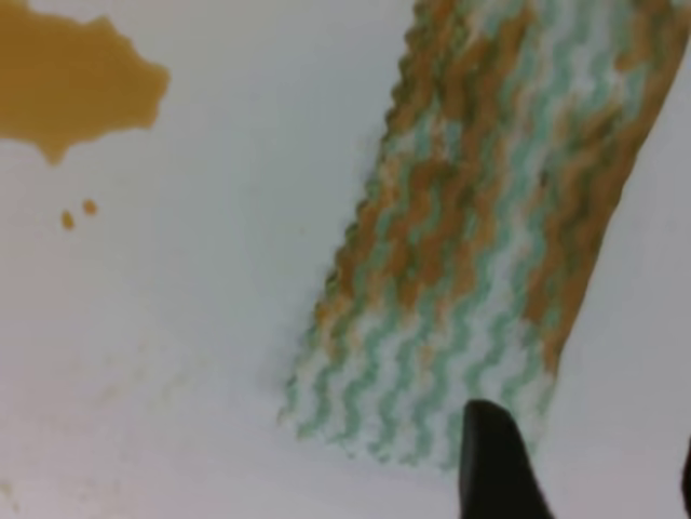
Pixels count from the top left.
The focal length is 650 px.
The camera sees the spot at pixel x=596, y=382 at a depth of 26.3cm.
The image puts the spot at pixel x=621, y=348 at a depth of 26.2cm.
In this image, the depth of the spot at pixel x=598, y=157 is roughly 25.8cm.
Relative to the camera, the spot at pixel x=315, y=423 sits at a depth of 26.6cm.
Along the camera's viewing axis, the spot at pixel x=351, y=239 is 26.3cm out.
